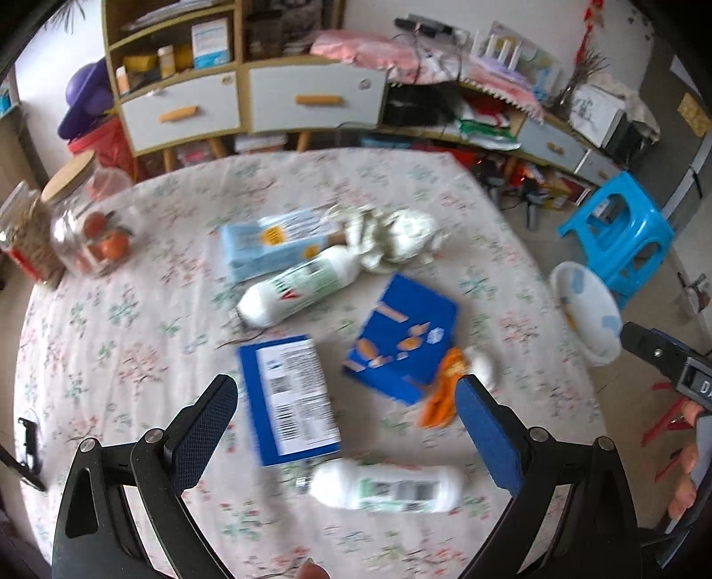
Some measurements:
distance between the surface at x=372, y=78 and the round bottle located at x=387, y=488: 817 millimetres.
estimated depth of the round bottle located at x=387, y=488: 142 millimetres.
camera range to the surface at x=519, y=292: 282 millimetres.
